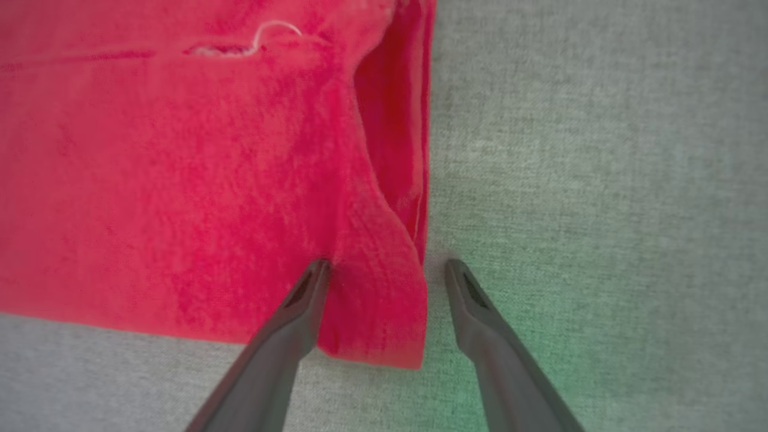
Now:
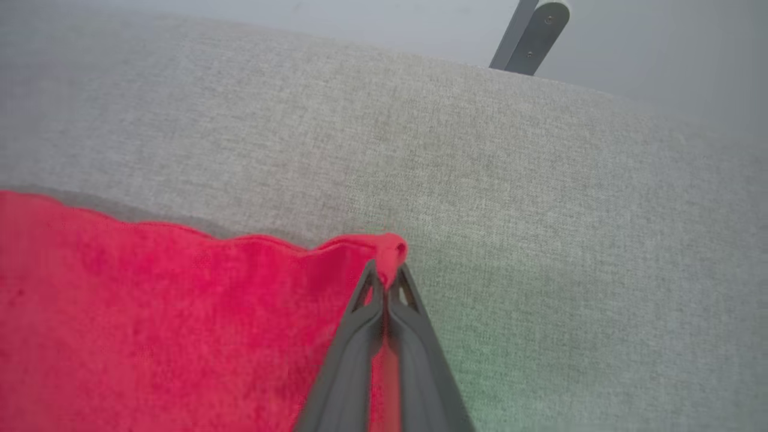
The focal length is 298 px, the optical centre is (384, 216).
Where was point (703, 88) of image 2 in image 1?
out of view
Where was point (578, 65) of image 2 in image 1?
out of view
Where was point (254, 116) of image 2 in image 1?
out of view
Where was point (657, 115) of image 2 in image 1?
out of view
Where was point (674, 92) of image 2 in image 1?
out of view
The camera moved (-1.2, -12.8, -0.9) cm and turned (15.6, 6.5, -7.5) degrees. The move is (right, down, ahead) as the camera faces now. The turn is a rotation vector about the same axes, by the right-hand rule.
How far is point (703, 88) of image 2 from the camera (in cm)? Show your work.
In image 1: out of view, so can't triangulate
Depth by eye ≈ 41.5 cm
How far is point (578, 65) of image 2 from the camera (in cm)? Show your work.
In image 1: out of view, so can't triangulate
Depth by eye ≈ 43.3 cm
